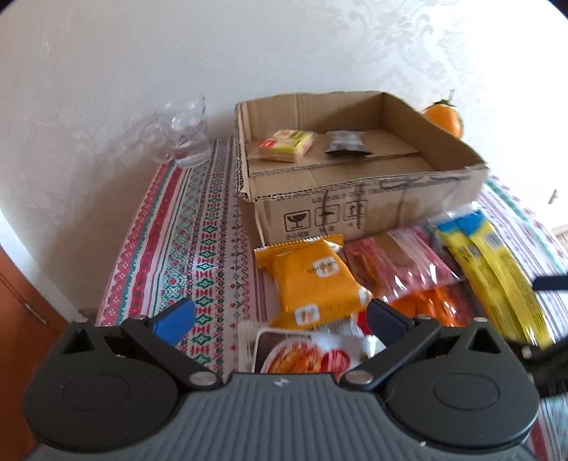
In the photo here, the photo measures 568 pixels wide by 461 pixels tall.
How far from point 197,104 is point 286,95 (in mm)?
136

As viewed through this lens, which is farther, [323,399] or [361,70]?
[361,70]

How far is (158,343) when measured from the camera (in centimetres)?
7.5

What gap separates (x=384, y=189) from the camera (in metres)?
0.203

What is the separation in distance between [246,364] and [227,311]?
0.051 m

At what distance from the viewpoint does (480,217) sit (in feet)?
0.700

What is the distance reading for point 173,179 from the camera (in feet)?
1.200

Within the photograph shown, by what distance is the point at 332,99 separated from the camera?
1.248 feet

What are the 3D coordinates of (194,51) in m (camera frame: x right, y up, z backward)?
(-0.138, 0.295, -0.325)

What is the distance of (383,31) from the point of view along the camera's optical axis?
0.328 meters

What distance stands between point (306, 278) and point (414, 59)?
465 millimetres

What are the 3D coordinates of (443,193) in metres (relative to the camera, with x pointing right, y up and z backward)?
(0.157, 0.043, -0.218)

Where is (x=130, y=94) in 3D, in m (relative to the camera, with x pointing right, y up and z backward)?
(-0.258, 0.246, -0.349)

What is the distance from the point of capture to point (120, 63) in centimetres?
30.5

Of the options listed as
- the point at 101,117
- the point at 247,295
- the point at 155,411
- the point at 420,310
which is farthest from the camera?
the point at 101,117

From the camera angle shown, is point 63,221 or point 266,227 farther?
point 63,221

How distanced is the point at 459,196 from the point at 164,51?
45.9cm

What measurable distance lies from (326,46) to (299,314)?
41.0cm

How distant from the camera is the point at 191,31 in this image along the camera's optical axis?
0.300m

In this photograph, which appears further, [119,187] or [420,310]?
[119,187]

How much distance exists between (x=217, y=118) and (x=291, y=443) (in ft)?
1.521

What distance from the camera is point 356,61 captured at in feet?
1.209

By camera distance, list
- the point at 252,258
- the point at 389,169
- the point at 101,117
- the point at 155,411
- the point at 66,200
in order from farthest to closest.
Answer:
the point at 66,200 > the point at 101,117 > the point at 389,169 > the point at 252,258 > the point at 155,411
